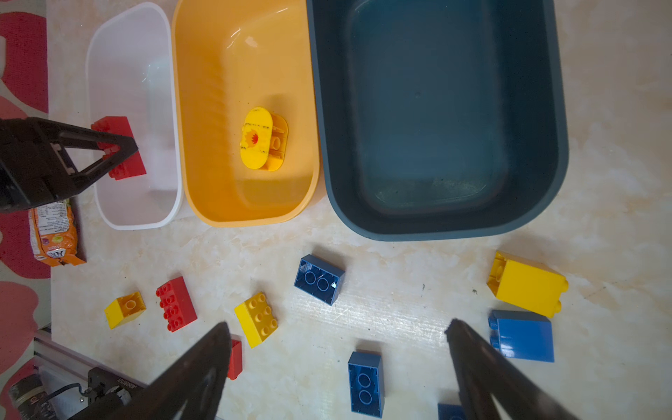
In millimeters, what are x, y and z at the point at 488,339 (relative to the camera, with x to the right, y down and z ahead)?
(141, 122, 221)

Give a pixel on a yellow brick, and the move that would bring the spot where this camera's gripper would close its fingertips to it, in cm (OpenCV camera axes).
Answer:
[527,284], offset (14.7, 1.0, 8.8)

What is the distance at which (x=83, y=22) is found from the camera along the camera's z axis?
0.424 meters

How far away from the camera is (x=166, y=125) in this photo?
1.165 ft

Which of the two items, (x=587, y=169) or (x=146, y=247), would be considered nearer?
(x=587, y=169)

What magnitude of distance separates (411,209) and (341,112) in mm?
114

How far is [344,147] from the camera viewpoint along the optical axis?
234 millimetres

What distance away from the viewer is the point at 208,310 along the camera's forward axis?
0.339 m

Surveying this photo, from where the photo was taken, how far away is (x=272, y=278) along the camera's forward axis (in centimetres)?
30.0

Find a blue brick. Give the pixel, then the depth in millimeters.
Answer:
[522,336], 199 millimeters

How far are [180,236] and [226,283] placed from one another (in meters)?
0.105

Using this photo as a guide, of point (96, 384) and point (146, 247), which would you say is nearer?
point (146, 247)

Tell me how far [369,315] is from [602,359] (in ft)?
0.640

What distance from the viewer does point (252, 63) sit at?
29.8cm

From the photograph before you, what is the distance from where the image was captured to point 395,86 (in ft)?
0.786

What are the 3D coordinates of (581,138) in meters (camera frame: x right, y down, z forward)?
(0.200, -0.048, 0.193)

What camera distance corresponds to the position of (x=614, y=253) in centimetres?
18.9

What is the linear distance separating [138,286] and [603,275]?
591mm

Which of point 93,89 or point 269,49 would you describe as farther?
point 93,89
